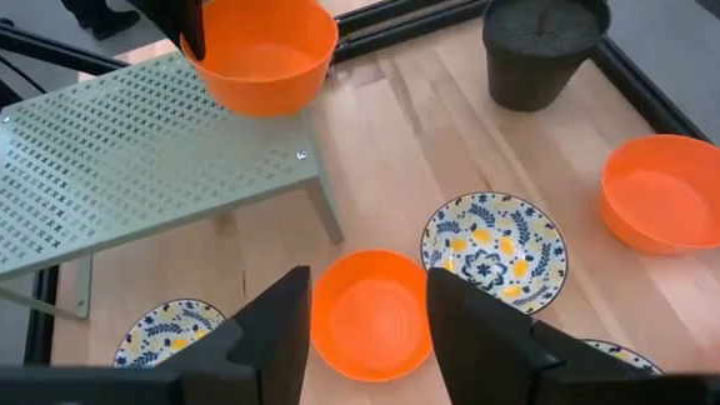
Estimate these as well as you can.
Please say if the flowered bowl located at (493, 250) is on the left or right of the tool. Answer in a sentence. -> Relative to my fingers, the flowered bowl located at (493, 250) is on my right.
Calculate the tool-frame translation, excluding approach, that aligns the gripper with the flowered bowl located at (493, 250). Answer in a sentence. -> To line the gripper up with the flowered bowl located at (493, 250) in its own frame, it should move 0.149 m right and 0.111 m down.
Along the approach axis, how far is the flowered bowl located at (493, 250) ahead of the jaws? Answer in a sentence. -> Counting only the direction the gripper points, the flowered bowl located at (493, 250) is ahead of the jaw tips by 0.277 m.
